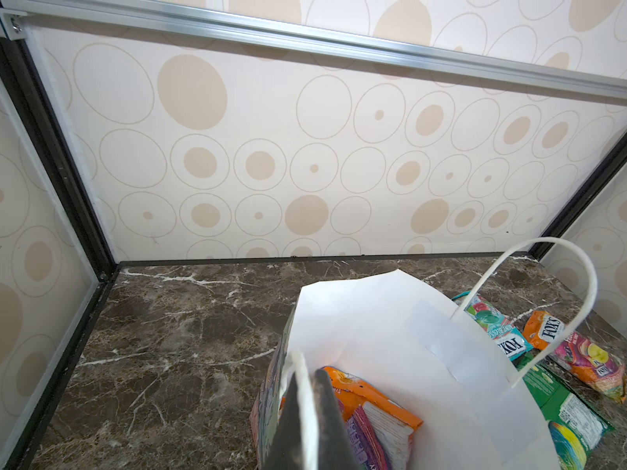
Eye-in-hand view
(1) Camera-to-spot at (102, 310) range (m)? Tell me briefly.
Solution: The camera is 0.465 m from the spot at (102, 310).
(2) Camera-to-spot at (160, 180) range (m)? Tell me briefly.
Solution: The camera is 0.498 m from the spot at (160, 180).
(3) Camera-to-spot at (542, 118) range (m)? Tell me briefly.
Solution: The camera is 0.588 m from the spot at (542, 118).
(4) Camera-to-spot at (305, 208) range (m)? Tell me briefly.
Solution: The camera is 0.607 m from the spot at (305, 208).
